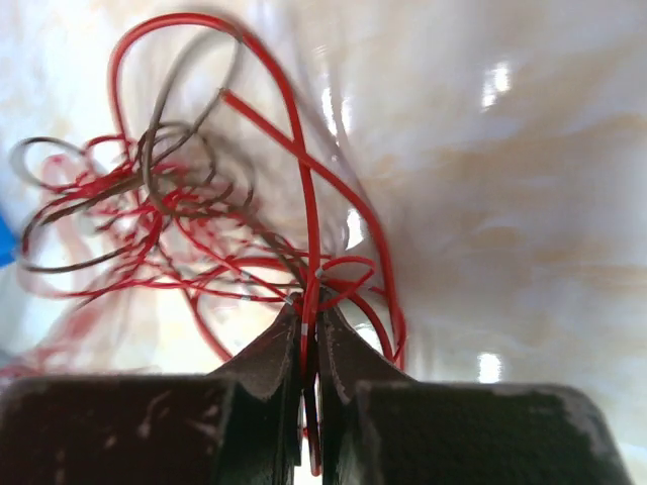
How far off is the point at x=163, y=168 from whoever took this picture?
approx. 6.6 inches
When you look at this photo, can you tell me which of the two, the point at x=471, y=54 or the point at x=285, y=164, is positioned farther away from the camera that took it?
the point at x=285, y=164
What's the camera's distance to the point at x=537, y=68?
approx. 3.4 inches
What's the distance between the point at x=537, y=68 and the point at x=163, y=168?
approx. 5.6 inches
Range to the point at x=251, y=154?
approx. 5.6 inches
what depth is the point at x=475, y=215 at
approx. 4.2 inches
